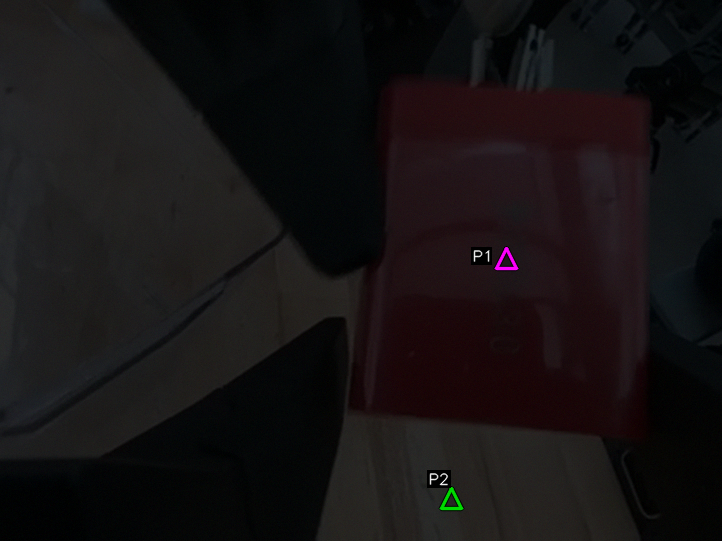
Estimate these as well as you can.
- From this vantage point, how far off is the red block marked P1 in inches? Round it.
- 4 inches
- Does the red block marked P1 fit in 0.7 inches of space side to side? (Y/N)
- N
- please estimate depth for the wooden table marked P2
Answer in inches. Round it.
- 12 inches
